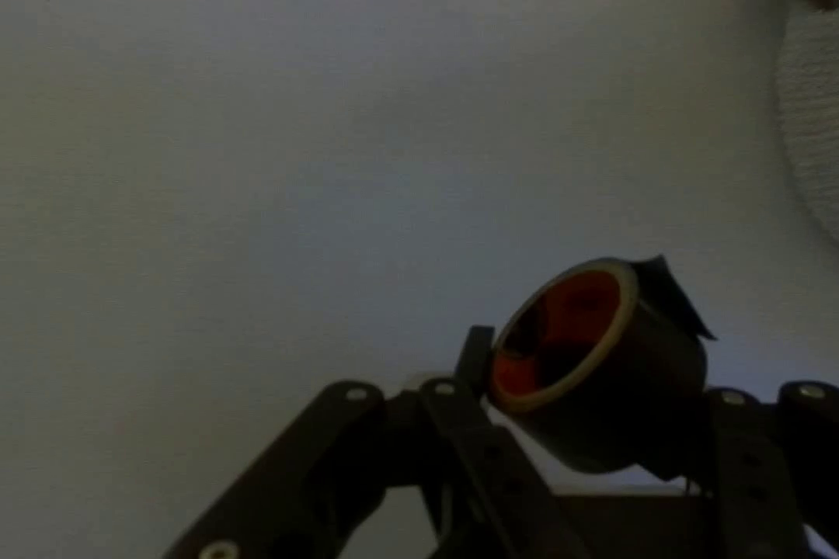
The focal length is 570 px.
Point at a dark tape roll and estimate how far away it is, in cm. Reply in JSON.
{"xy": [597, 379], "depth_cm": 12.6}
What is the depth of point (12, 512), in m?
0.245
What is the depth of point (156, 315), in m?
0.250
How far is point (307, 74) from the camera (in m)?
0.258
